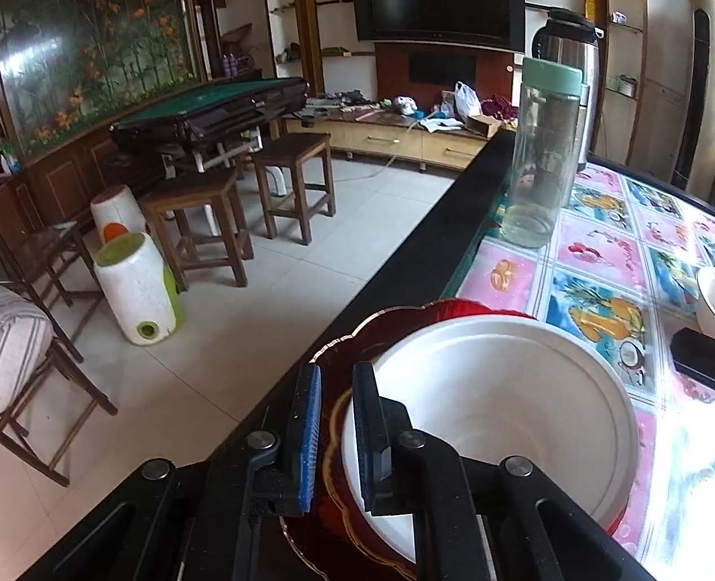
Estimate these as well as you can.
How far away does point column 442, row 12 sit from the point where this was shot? Approx. 1.732 m.
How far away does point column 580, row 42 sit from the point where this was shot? Approx. 0.386 m.
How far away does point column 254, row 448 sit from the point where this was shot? Approx. 0.076 m.
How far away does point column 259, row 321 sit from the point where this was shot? Approx. 1.304 m.
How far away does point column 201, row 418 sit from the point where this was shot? Approx. 0.981 m.
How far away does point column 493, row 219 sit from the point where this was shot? Approx. 0.406 m.
